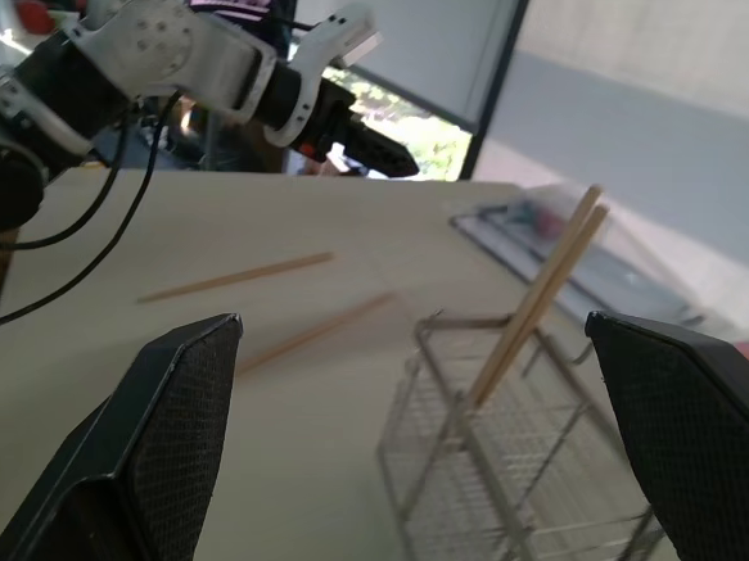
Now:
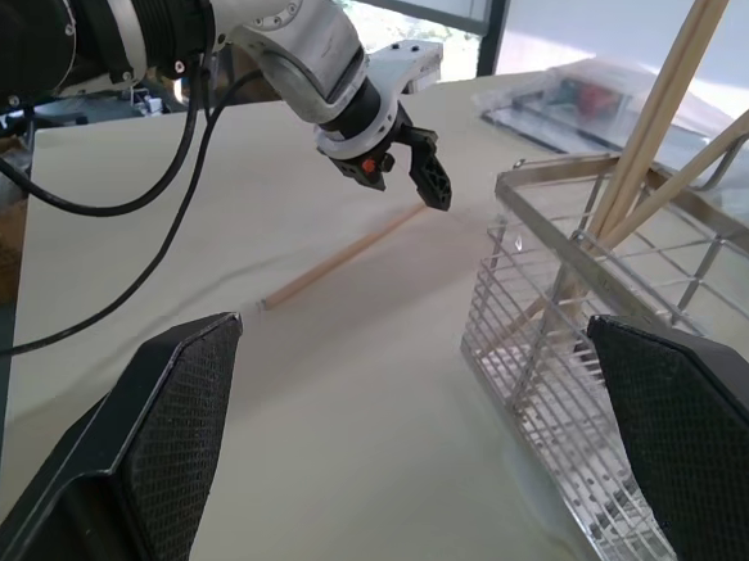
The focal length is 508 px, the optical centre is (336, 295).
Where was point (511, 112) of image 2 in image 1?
[476, 221]
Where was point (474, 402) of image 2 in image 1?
[377, 503]
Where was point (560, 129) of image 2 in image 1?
[515, 246]
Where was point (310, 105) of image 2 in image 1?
moved
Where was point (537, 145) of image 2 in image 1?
[491, 258]
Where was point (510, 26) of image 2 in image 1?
[494, 135]
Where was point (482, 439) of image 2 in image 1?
[375, 539]
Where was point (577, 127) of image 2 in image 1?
[530, 247]
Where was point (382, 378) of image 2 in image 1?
[301, 467]
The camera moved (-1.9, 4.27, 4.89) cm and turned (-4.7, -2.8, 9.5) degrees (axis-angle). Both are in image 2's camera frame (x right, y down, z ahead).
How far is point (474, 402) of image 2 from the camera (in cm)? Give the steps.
Match in image 1: (377, 503)
Lens distortion: small
Without the rotation = (377, 503) rotated by (4.7, 2.8, -9.5) degrees = (430, 446)
Shift in x = 430 - 474 = -44 px
Pixels from centre = 430 - 336 = 94 px
Depth = (focal length * move right - pixels from centre * move ahead) / shift = (508 * (-1.9) - 94 * 4.89) / (-44) = (-965.2 - 459.66) / (-44) = -1424.86 / (-44) = 32.4 cm
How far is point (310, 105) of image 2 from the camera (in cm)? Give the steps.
Match in image 1: it moved, so can't triangulate
Depth ≈ 33.1 cm
